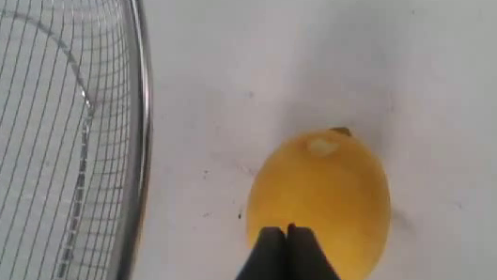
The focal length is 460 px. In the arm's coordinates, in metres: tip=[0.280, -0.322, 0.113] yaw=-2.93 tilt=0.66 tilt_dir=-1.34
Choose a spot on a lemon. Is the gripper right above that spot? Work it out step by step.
Lemon: at (322, 192)
Going straight down, the gripper lands at: (285, 271)
Error right in the image ≈ 0.013 m
Error up in the image ≈ 0.025 m
Image right, in the arm's axes = (cos(yaw), sin(yaw)) = (cos(-2.93), sin(-2.93)) = (-0.978, -0.210)
Image up, in the arm's axes = (-sin(yaw), cos(yaw)) = (0.210, -0.978)
Move = error right × image right + error up × image up = 0.013 × (-0.978, -0.210) + 0.025 × (0.210, -0.978) = (-0.007, -0.027) m
Target = tip + move = (0.280, -0.322) + (-0.007, -0.027) = (0.273, -0.349) m
Length of the move = √((-0.007)² + (-0.027)²) = 0.028 m
Lined up (within 0.02 m)? 0.028 ≥ 0.02, so no
